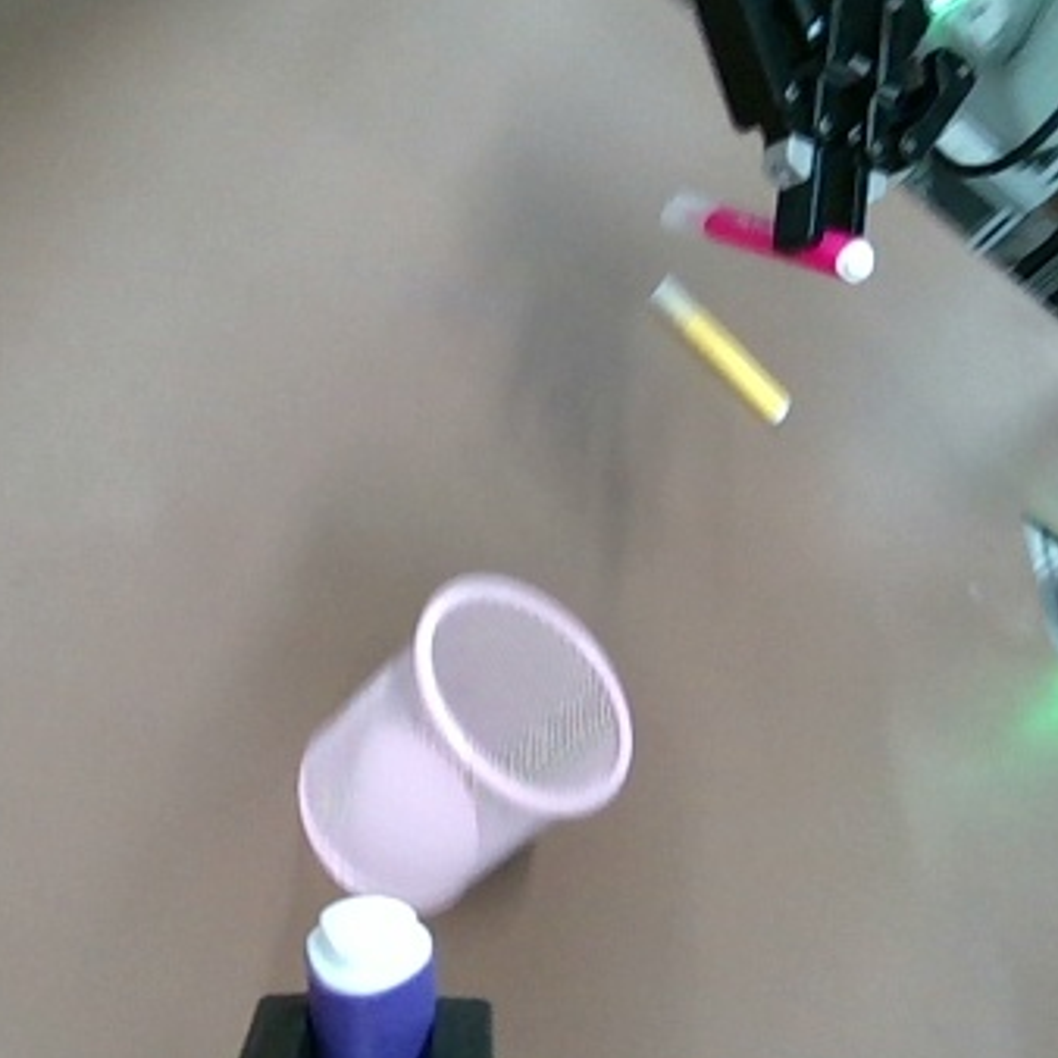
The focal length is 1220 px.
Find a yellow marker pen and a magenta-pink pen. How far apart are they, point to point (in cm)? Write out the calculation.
Yellow marker pen: pixel (708, 339), depth ≈ 89.8 cm
Magenta-pink pen: pixel (843, 255), depth ≈ 50.4 cm
Offset in the image plane ≈ 6.1 cm
Depth offset = 89.8 − 50.4 = 39.4 cm
Straight-line distance = √(offset in the image plane² + depth offset²) = √(6.1² + 39.4²) = 39.9 cm
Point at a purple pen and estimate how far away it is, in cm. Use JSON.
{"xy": [367, 950], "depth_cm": 14.5}
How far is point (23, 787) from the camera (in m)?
0.410
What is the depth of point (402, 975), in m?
0.145
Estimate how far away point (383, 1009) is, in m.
0.144
